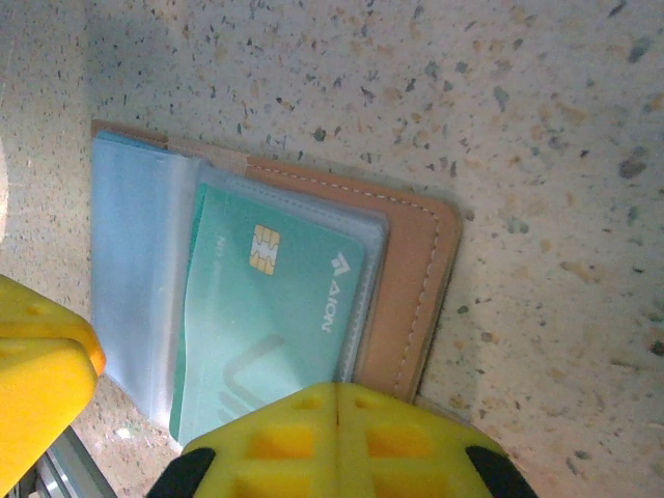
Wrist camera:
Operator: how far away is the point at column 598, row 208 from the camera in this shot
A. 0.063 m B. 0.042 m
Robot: A
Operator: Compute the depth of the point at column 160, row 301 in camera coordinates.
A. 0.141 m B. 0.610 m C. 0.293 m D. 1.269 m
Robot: A
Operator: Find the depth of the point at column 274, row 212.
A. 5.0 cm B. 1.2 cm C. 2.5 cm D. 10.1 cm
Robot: D
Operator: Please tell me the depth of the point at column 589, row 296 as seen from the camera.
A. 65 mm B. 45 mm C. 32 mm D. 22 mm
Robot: A
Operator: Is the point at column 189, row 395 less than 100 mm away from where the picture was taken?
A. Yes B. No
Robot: B
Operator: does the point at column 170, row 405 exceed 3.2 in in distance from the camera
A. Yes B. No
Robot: A
